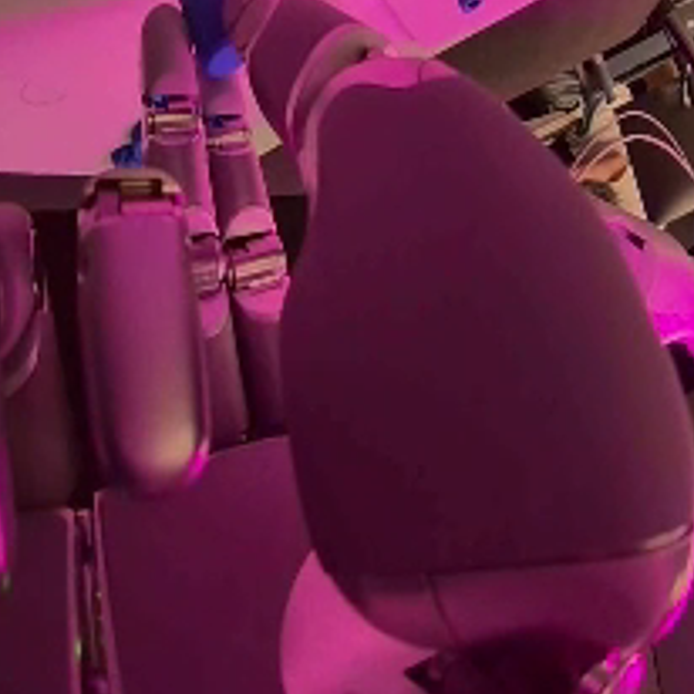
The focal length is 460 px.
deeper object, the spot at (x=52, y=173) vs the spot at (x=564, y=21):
the spot at (x=564, y=21)
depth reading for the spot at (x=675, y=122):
120.7cm
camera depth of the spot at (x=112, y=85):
17.9cm
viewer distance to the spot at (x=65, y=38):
13.1cm
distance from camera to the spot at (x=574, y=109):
139.7cm
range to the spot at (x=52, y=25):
12.0cm
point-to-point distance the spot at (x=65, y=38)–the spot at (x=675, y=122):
168.3cm
